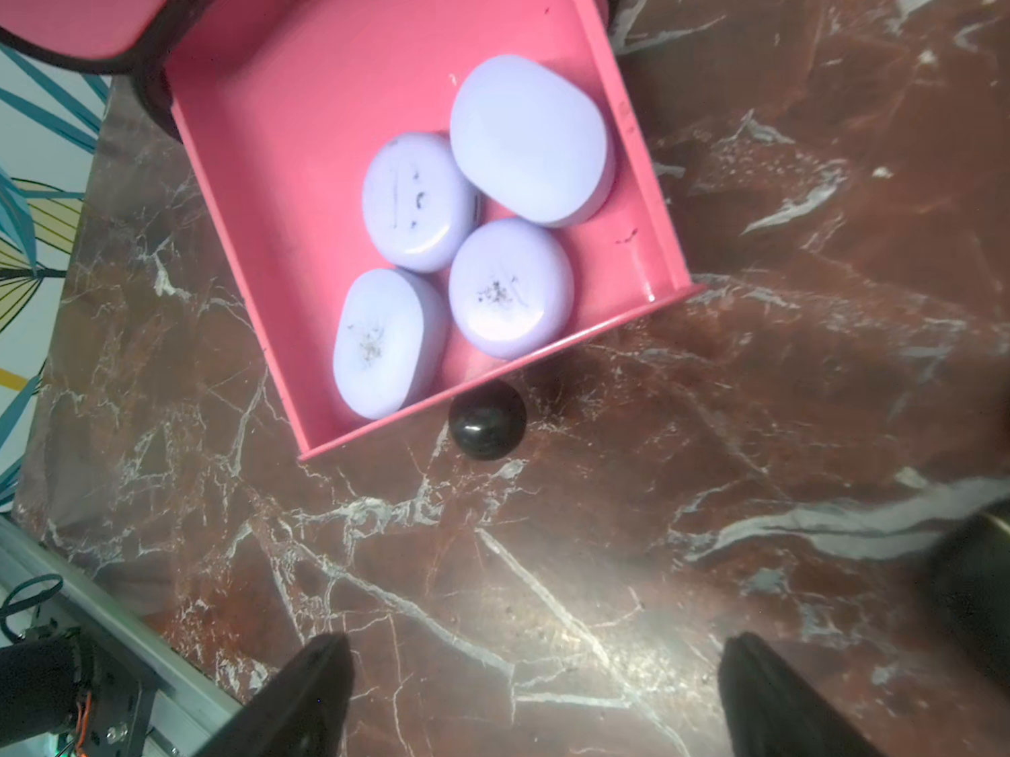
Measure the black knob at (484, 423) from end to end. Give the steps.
Real size ~ 2.9 cm
Edge pixels: (453, 438), (524, 406)
Apparent size = sqrt((524 - 453)**2 + (438 - 406)**2) = 78 px
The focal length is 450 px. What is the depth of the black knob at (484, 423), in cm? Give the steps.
Distance from the camera = focal length * real size / apparent size = 450 * 2.9 / 78 = 16.7 cm
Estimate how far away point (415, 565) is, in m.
0.24
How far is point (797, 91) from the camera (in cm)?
18.0
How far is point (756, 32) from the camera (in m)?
0.19
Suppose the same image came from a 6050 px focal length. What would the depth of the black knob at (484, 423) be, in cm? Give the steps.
Distance from the camera = focal length * real size / apparent size = 6050 * 2.9 / 78 = 224.9 cm
